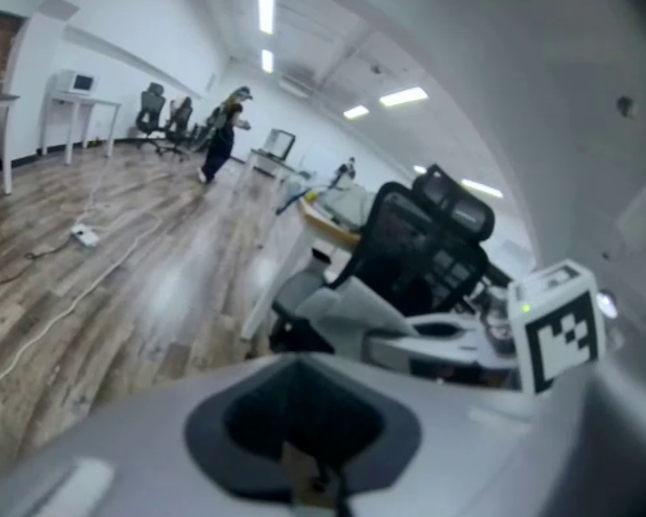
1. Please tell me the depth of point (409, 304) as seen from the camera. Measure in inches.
27.8
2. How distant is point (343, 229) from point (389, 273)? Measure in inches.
9.1
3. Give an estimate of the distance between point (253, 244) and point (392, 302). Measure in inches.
58.2
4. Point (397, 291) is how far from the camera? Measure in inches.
27.7
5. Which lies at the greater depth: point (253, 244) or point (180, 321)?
point (253, 244)
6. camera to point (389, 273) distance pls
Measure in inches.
27.6
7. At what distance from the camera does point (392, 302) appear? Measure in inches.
27.9
